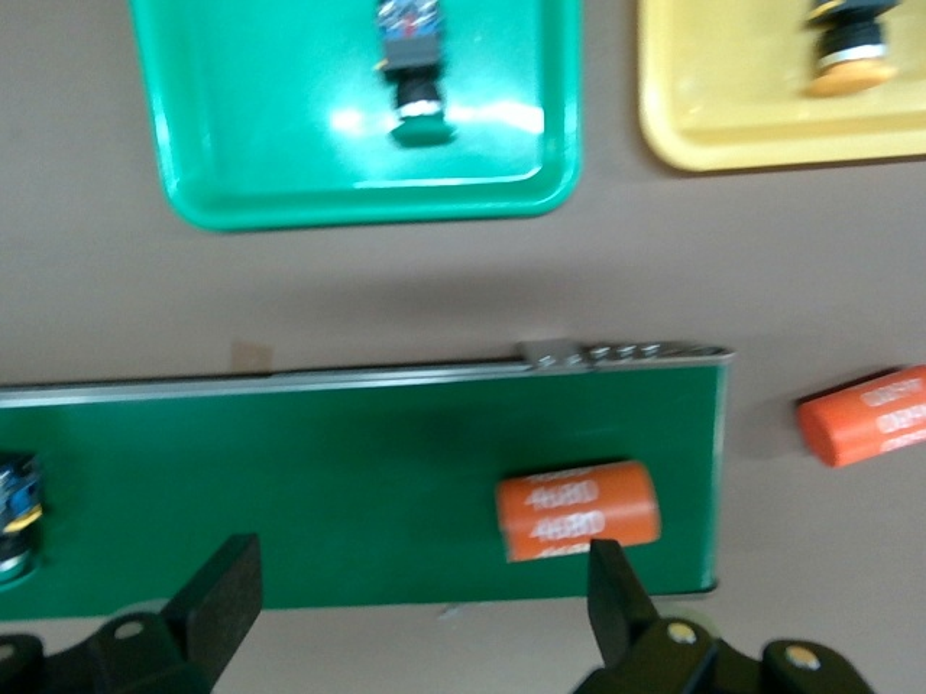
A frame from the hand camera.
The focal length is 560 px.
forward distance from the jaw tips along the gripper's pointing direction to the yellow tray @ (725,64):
19.5 centimeters
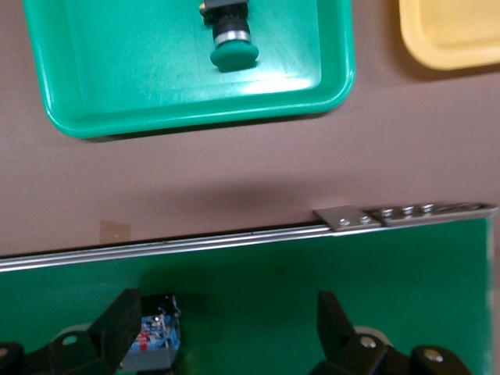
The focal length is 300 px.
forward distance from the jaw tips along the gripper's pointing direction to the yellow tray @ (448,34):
10.7 centimeters
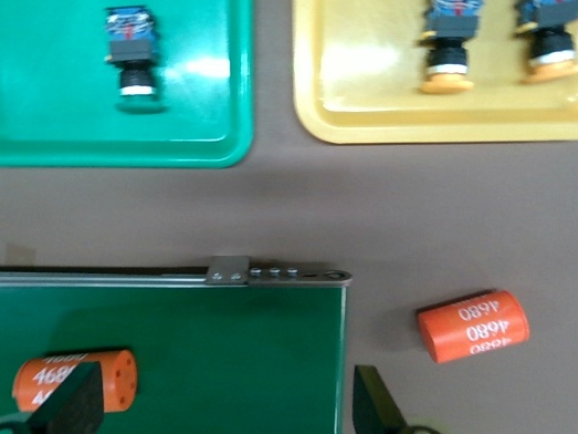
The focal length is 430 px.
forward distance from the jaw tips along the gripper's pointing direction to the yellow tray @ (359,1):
20.6 centimeters
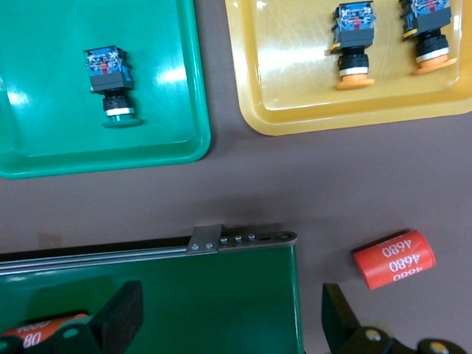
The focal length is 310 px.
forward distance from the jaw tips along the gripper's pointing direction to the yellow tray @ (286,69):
18.6 centimeters
